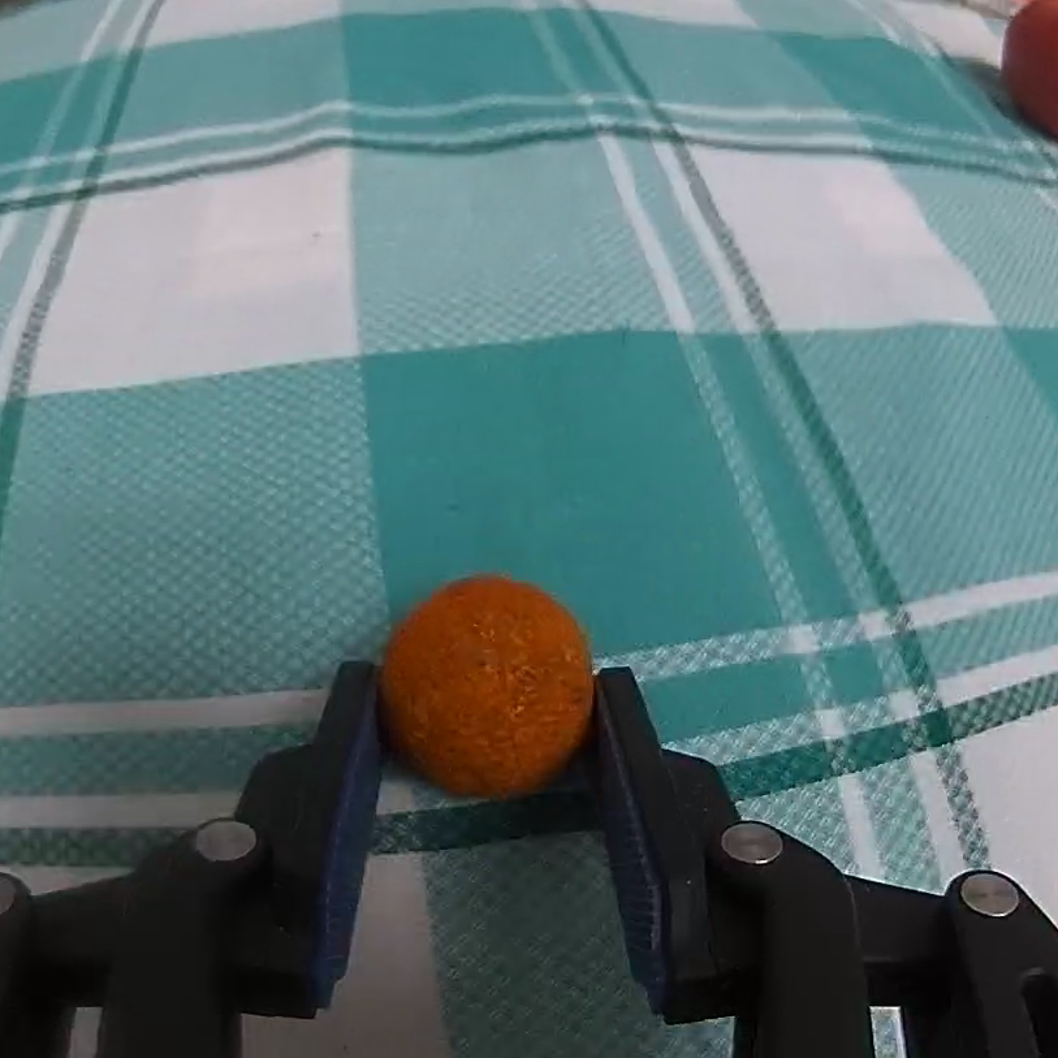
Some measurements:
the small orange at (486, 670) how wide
0.030 m
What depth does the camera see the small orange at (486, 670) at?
0.105 m
